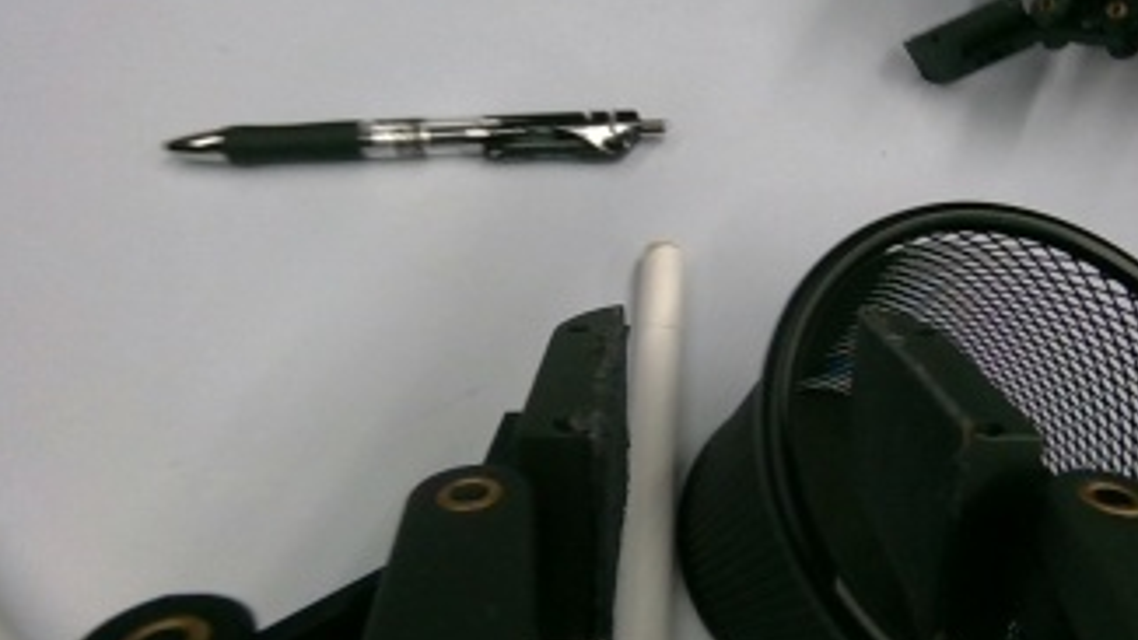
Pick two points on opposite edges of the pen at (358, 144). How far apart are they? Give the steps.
True size ≈ 14.9 cm
Edges: (173, 152), (663, 132)
Size in pixels = √((663 - 173)² + (152 - 132)²) = 490 px
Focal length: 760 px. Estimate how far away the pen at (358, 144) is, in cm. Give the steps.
Depth = focal length × true size / size in pixels = 760 × 14.9 / 490 = 23.1 cm
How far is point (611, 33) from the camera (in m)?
0.274
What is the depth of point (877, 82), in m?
0.283
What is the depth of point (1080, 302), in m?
0.149
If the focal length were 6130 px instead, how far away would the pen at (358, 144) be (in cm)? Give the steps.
Depth = focal length × true size / size in pixels = 6130 × 14.9 / 490 = 186.4 cm
